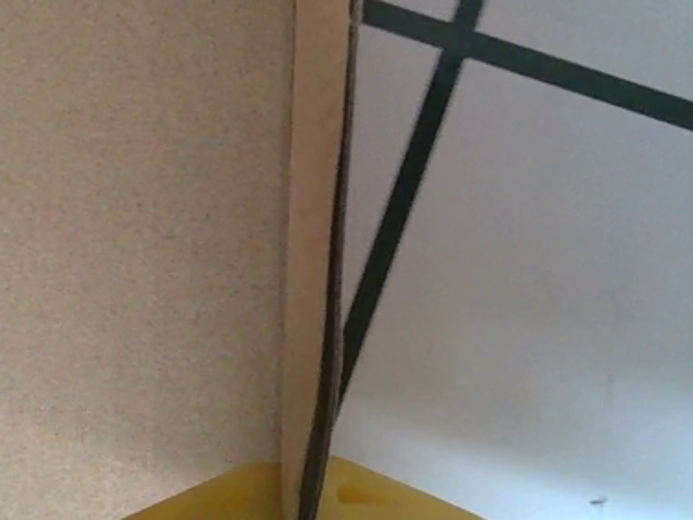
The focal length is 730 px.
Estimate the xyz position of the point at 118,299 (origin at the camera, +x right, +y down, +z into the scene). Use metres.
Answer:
(-0.036, 0.006, 0.114)

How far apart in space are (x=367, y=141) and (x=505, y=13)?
1.07 inches

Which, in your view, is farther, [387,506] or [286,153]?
[286,153]

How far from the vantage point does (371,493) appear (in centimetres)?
8.1

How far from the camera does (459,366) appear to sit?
0.380ft

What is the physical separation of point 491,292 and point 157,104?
59 mm

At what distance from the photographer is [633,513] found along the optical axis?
0.119 m

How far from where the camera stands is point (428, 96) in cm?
11.0

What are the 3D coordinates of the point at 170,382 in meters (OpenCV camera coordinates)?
(-0.028, 0.020, 0.116)

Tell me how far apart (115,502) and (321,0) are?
3.41 inches

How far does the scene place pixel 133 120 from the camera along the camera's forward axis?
0.110 m

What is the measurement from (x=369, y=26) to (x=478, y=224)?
3.4cm

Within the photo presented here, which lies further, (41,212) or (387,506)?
(41,212)

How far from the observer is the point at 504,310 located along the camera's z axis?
114 mm

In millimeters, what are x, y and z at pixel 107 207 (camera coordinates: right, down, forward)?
(-38, -8, 112)

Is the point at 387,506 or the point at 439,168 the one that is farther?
the point at 439,168

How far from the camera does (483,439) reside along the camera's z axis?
0.117 m

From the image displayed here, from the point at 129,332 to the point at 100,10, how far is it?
5.1 centimetres

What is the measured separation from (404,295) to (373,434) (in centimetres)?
2.3

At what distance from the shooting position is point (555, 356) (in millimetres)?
115

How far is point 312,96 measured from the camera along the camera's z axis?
11.0 centimetres
